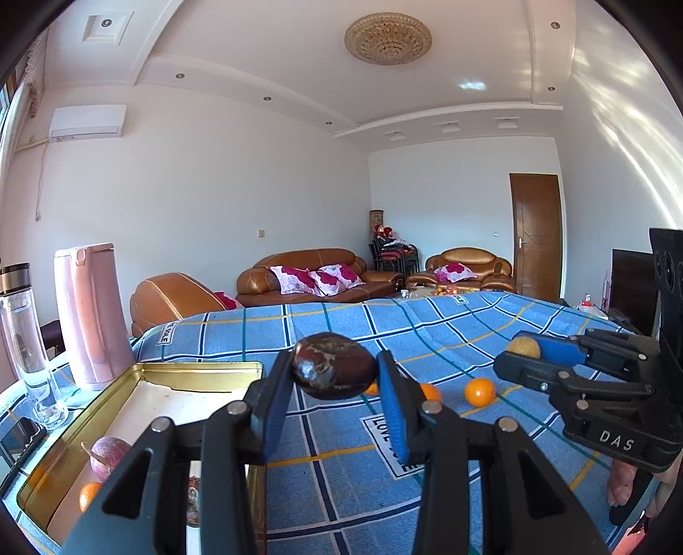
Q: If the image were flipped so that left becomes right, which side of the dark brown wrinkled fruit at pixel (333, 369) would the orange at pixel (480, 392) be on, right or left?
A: Left.
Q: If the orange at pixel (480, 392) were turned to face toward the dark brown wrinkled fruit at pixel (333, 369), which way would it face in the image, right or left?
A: Left.
